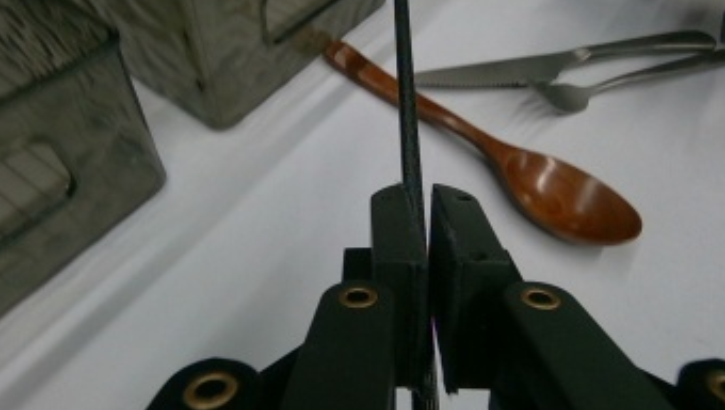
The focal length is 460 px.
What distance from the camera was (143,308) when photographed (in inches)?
7.18

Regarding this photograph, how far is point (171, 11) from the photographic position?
0.577 ft

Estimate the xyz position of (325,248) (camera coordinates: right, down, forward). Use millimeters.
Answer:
(-16, 19, 202)

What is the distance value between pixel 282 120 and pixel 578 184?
14.9 cm

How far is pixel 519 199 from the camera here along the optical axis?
8.27 inches

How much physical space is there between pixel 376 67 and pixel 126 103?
0.13 m

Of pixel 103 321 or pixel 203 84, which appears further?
pixel 203 84

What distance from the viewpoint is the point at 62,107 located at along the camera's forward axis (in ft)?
0.48

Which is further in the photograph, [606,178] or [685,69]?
[685,69]

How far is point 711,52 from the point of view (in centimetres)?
29.6

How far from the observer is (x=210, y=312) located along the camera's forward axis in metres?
0.18

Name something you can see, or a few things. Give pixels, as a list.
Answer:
- thin black chopstick (408,99)

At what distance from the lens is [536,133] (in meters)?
0.25

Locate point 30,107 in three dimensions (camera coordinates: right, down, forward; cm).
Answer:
(-9.6, -2.8, 13.6)

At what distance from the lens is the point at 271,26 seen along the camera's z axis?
8.31 inches

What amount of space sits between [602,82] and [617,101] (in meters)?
0.01

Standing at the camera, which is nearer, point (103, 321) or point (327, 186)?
point (103, 321)
